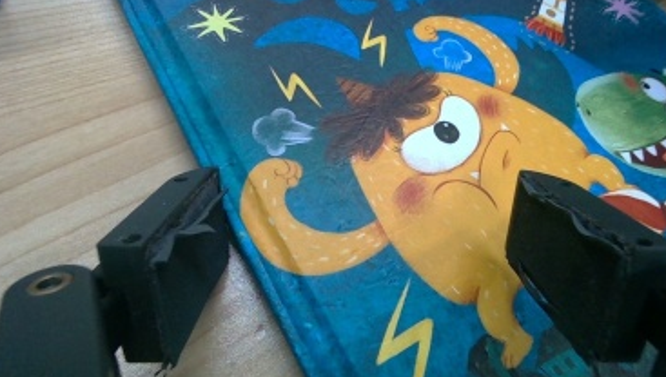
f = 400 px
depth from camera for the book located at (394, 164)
approx. 0.123 m

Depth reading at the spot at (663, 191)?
approx. 0.135 m

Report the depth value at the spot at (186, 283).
approx. 0.075 m

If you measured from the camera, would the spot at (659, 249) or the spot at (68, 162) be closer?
the spot at (659, 249)

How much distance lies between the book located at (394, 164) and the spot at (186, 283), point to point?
approx. 0.072 m

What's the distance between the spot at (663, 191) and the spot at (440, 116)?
approx. 0.084 m

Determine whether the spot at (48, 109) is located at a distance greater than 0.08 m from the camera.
yes

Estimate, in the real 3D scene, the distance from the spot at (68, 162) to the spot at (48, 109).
approx. 0.020 m

